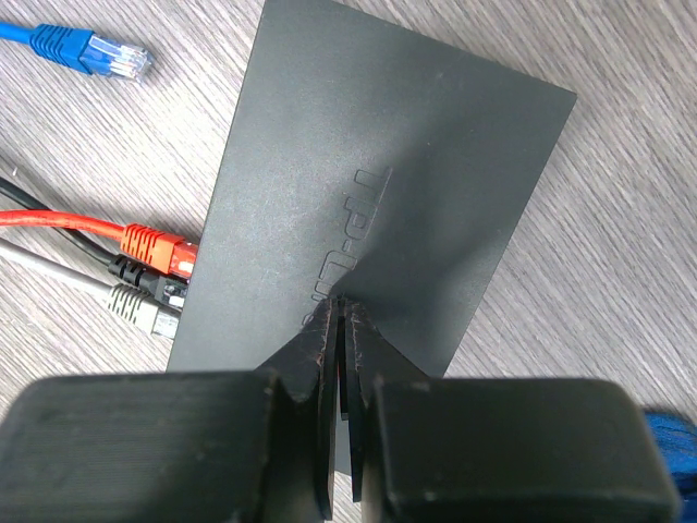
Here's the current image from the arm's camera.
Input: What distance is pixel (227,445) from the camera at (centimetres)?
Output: 3.1 centimetres, roughly.
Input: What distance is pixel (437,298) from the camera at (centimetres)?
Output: 14.8 centimetres, roughly.
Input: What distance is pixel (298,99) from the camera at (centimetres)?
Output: 13.5 centimetres, roughly.
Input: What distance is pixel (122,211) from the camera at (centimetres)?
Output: 17.7 centimetres, roughly.
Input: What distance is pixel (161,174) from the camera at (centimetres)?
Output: 17.2 centimetres, roughly.
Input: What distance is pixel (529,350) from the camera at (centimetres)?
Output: 17.6 centimetres, roughly.
